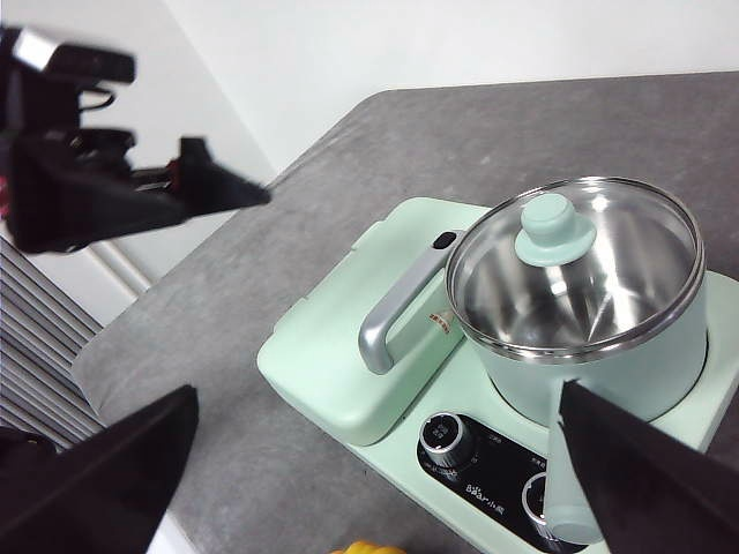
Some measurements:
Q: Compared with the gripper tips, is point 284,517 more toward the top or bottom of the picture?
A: Point 284,517 is closer to the bottom edge than the gripper tips.
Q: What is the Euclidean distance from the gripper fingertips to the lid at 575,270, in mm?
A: Around 228 millimetres to the lid at 575,270.
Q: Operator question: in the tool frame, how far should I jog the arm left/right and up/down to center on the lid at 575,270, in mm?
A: It's 118 millimetres to the right and 39 millimetres down.
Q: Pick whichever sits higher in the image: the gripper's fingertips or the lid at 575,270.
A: In the image, the lid at 575,270 appears higher than the gripper's fingertips.
